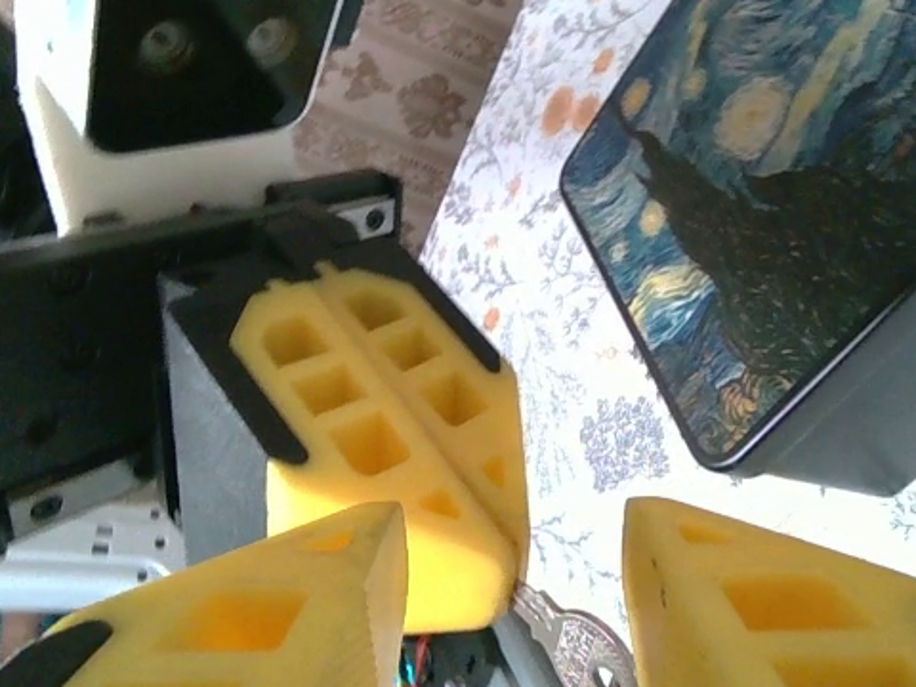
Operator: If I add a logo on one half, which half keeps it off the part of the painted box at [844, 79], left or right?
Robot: left
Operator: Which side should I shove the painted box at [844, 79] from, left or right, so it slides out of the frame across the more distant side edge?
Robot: right
